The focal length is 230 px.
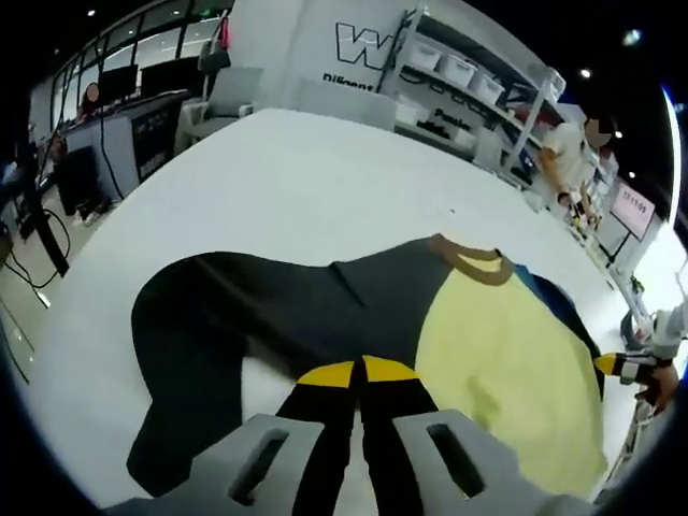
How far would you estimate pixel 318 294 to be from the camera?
16.0cm

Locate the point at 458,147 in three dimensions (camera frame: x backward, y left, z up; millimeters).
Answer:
(-1764, -1011, 1024)

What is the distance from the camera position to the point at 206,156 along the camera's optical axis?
0.979ft

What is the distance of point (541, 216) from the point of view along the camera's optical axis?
2.346ft

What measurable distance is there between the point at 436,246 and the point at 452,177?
39.5cm

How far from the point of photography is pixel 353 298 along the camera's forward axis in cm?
17.1

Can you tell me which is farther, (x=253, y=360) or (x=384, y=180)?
(x=384, y=180)

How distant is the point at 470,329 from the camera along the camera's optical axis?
176 millimetres

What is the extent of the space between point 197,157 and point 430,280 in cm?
38.9

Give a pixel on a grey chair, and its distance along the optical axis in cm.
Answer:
(231, 91), 133.8 cm

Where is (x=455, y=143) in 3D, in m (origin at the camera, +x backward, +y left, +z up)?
(-1.755, -0.979, 1.061)

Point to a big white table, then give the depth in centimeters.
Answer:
(323, 183), 30.5 centimeters

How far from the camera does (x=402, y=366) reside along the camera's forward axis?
0.097 metres

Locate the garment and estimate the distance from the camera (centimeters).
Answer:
[505, 355], 16.2 centimeters

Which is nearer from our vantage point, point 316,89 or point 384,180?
point 384,180

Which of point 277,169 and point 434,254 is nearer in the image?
point 434,254

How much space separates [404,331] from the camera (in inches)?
6.26

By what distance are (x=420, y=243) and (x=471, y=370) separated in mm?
144

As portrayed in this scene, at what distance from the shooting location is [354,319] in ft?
0.508

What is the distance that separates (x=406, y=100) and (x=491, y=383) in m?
2.231

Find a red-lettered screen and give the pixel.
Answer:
(632, 206)
